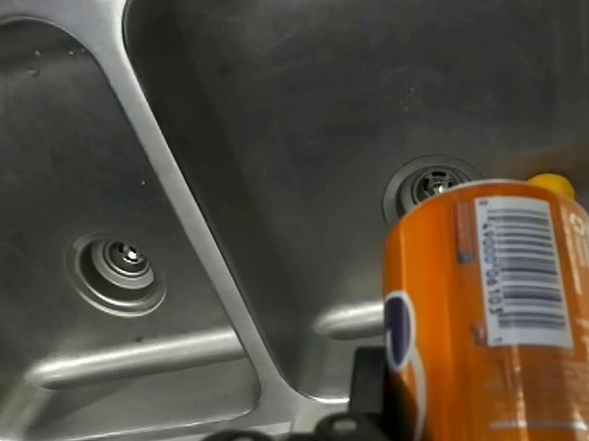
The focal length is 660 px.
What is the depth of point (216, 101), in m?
0.601
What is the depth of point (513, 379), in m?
0.132
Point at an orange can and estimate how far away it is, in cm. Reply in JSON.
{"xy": [504, 360], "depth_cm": 13.4}
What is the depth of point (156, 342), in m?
0.799
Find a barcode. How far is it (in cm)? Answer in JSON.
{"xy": [525, 304], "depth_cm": 14.0}
